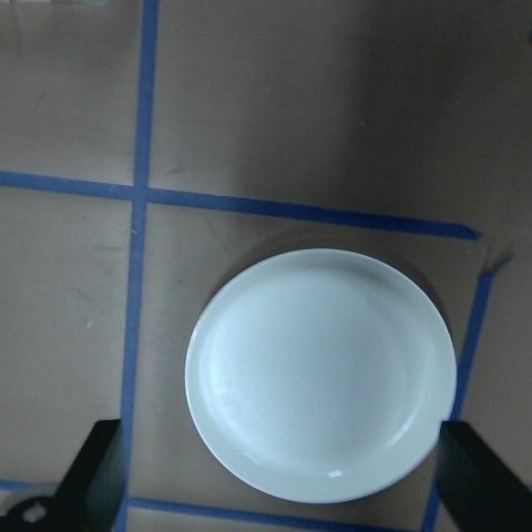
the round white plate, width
183 mm.
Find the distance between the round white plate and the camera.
363 mm.
